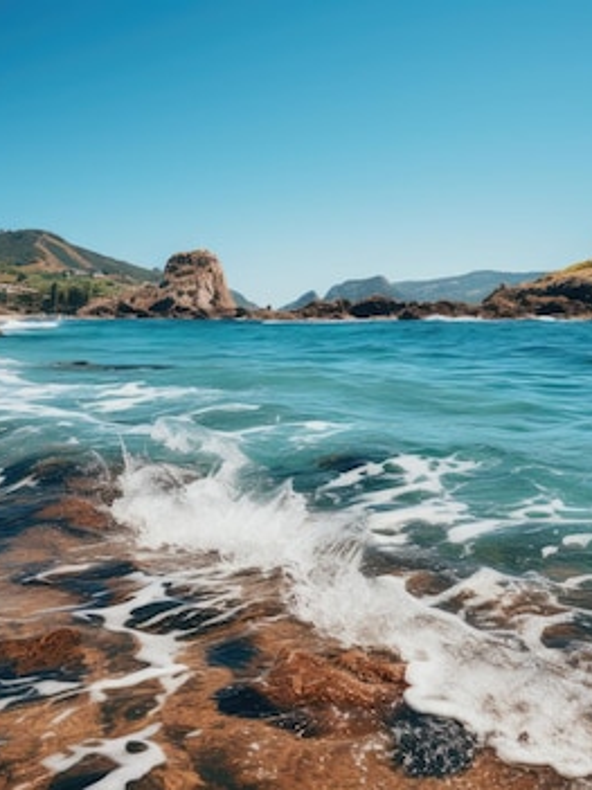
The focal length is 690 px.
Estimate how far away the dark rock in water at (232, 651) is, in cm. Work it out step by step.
Edge pixels: (207, 659), (257, 650)
Real span ≈ 32.2 cm
Span in pixels = √((257 − 207)² + (659 − 650)²) = 51 px
Depth = focal length × real span ÷ span in pixels = 690 × 32.2 ÷ 51 = 435.6 cm
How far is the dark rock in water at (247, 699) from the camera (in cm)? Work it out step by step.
Edge pixels: (214, 699), (279, 708)
Real span ≈ 35.6 cm
Span in pixels = √((279 − 214)² + (708 − 699)²) = 66 px
Depth = focal length × real span ÷ span in pixels = 690 × 35.6 ÷ 66 = 372.2 cm
